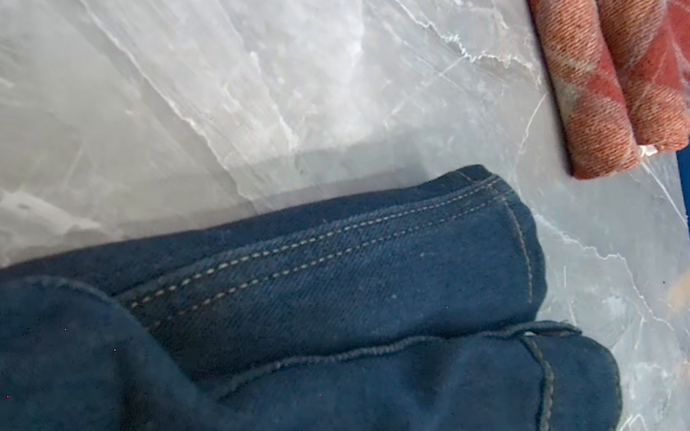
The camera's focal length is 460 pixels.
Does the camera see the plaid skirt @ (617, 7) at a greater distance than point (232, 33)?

yes

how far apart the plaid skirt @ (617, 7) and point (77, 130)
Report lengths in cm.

around 30.1 centimeters

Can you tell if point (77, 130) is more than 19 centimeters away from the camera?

no

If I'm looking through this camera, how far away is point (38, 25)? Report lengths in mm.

around 106 millimeters

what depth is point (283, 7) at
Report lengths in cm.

around 16.1 centimeters

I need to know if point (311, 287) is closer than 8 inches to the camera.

yes

